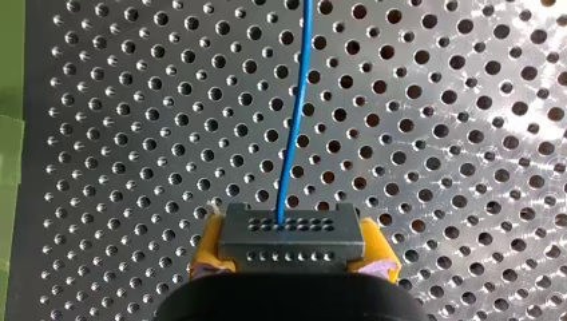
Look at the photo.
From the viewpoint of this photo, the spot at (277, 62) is 24.8cm away.
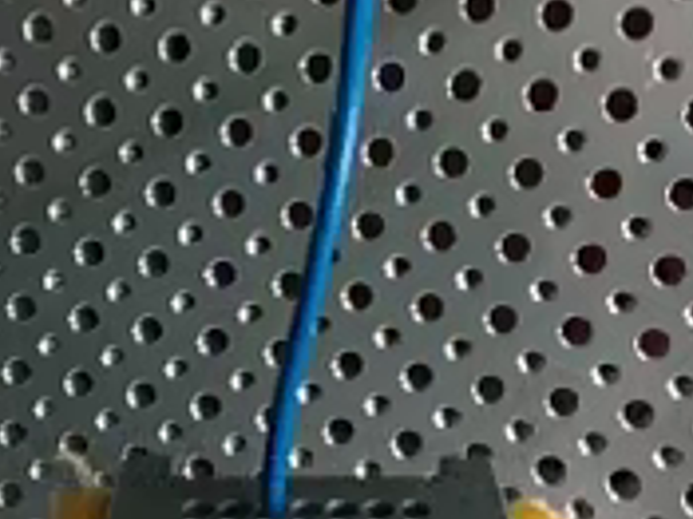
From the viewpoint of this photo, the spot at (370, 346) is 33.6cm away.
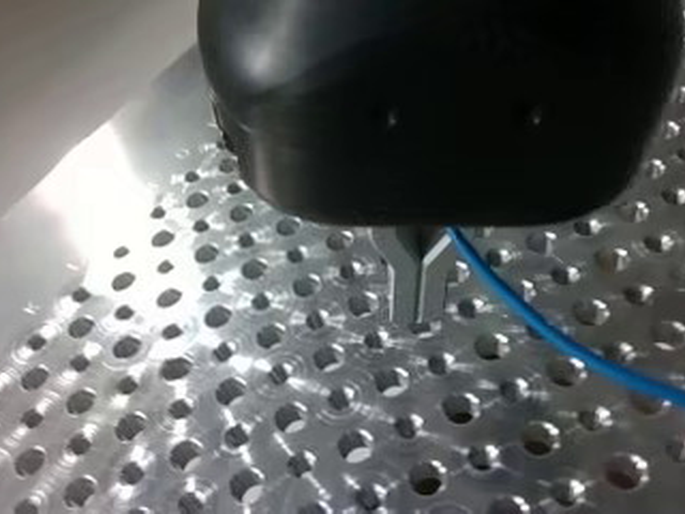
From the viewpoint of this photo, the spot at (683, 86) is 22.6cm away.
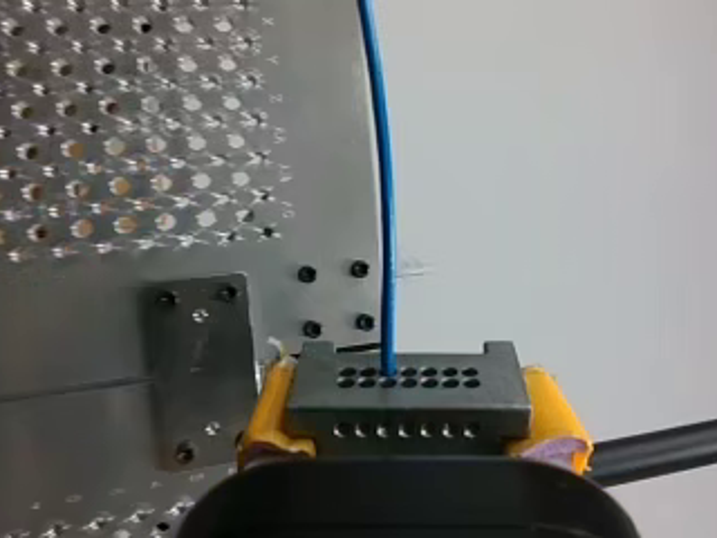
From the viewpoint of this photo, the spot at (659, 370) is 45.6cm away.
